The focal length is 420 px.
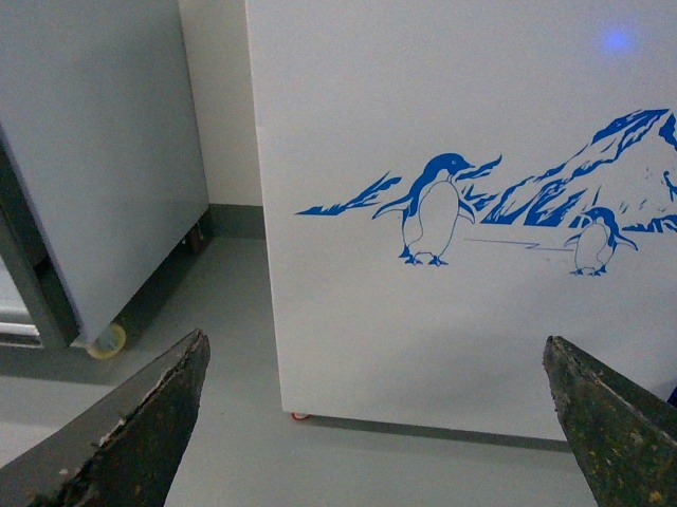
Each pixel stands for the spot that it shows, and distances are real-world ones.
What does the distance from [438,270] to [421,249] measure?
0.031 metres

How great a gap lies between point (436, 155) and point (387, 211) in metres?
0.070

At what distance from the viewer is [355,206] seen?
0.416m

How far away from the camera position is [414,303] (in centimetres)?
46.4

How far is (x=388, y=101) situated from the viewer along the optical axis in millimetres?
369

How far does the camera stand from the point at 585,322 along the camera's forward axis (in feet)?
1.480

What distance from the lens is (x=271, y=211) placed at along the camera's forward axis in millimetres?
433

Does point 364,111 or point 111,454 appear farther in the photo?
point 364,111

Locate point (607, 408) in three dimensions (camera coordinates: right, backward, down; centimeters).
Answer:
(5.1, -7.9, 2.8)

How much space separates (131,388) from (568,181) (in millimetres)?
401

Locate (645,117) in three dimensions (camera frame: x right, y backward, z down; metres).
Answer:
(0.255, -0.347, -0.118)

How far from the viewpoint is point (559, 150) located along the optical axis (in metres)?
0.368

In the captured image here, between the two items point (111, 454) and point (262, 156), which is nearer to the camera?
point (111, 454)

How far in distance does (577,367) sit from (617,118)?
350 mm

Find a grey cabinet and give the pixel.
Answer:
(106,160)

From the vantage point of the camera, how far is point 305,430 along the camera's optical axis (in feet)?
2.162

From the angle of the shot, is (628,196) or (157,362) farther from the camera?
(628,196)

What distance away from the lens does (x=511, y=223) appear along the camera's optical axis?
0.405 metres
